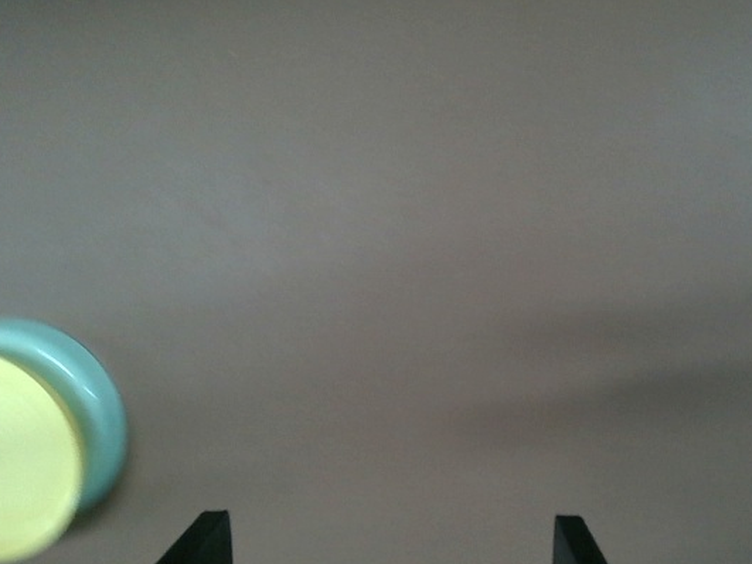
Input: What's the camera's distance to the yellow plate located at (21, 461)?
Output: 416 mm
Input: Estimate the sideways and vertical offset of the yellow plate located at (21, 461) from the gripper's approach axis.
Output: left by 304 mm, down by 71 mm
